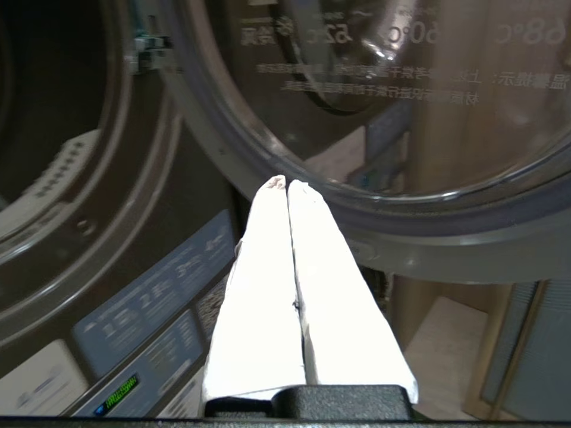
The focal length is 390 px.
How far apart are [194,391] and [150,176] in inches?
15.26

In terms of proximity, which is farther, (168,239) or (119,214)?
(168,239)

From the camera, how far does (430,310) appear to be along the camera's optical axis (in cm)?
203.5

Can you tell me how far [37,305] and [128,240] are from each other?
0.125 meters

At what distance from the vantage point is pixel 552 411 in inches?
52.65

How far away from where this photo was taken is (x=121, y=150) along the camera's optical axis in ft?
1.550

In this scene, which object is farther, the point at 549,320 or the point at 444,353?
the point at 444,353

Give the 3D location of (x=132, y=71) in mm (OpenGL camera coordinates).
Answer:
(-187, 174, -461)

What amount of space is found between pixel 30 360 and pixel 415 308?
1.703 meters

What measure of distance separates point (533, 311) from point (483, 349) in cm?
27.5

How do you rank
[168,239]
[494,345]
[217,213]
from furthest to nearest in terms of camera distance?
[494,345], [217,213], [168,239]

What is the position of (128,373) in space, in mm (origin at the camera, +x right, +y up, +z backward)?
(-216, -219, -514)

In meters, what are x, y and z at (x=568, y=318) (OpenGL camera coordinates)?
(0.787, -0.292, -1.150)

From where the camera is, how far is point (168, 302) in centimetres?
55.8

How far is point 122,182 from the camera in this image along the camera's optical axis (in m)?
0.478

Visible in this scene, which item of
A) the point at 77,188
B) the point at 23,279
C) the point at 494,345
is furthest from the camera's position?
the point at 494,345

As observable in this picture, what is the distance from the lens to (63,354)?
0.424 metres

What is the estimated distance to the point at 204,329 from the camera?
645mm

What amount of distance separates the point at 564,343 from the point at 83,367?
1321mm

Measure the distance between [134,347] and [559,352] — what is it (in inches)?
49.97

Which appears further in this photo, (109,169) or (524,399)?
(524,399)

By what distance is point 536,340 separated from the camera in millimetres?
1262

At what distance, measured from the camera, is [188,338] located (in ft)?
2.010
